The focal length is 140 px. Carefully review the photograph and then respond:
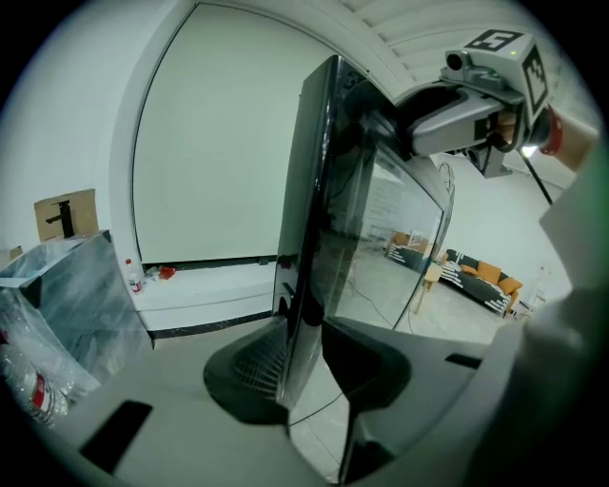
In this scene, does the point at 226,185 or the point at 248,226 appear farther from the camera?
the point at 248,226

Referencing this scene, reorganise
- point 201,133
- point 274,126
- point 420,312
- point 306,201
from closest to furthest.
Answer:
point 306,201, point 201,133, point 274,126, point 420,312

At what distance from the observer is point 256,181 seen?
2.901 ft

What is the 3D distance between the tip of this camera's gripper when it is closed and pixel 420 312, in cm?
212.7

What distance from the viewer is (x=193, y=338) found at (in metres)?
0.781

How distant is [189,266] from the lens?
0.917 m

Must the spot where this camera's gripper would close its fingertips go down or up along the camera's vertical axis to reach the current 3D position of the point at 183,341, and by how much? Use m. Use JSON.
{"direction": "down", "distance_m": 0.625}

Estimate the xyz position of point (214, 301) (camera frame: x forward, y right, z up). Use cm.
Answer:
(82.7, -57.3, -37.1)

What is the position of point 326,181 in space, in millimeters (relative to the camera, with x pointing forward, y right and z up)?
(72, 13, 34)

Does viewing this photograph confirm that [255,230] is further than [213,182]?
Yes

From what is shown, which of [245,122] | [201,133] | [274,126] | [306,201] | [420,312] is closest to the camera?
[306,201]

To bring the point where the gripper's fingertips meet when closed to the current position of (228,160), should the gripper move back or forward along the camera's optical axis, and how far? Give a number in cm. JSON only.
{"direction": "forward", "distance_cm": 63.8}

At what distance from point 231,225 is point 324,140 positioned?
0.971m

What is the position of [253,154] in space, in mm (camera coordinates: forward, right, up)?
(808, -309, 585)

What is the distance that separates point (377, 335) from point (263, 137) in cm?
109.0

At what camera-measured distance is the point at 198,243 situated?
82.2cm

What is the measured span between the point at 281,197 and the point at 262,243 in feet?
1.215

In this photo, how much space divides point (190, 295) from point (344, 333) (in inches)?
39.64

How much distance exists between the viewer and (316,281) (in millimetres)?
90

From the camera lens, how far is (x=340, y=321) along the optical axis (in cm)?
8.9

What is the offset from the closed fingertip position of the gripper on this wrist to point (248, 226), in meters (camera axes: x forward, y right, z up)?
(0.861, -0.380, 0.185)

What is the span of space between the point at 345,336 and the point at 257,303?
1082 mm

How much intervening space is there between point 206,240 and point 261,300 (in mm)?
574

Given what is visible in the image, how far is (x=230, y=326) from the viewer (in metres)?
0.955

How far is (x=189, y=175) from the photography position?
66.2 cm

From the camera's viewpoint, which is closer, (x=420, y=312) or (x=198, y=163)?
(x=198, y=163)

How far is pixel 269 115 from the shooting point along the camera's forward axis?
75.0 centimetres
